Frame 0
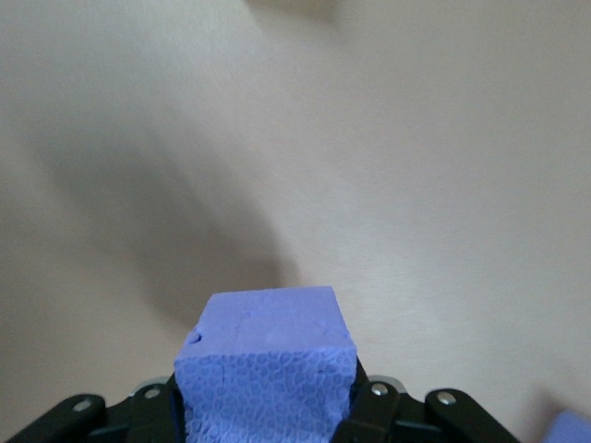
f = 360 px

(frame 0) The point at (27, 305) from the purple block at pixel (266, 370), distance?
19.1 cm

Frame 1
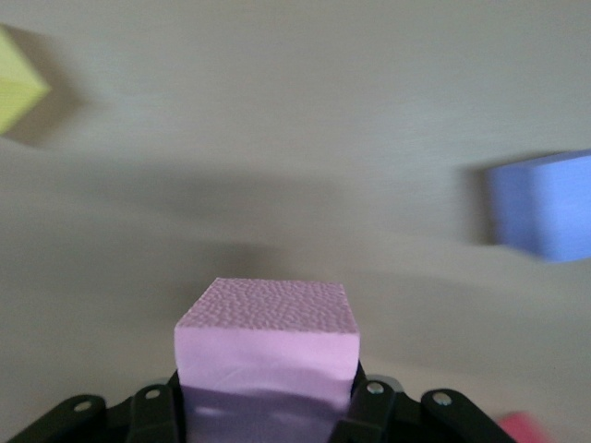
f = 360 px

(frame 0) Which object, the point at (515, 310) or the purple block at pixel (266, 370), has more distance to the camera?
the point at (515, 310)

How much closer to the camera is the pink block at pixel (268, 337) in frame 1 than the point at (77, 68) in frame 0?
10.0 cm

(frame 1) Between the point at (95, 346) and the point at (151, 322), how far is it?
5.7 cm

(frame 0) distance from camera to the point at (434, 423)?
10.0 cm

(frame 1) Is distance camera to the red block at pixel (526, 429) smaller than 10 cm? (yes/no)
no

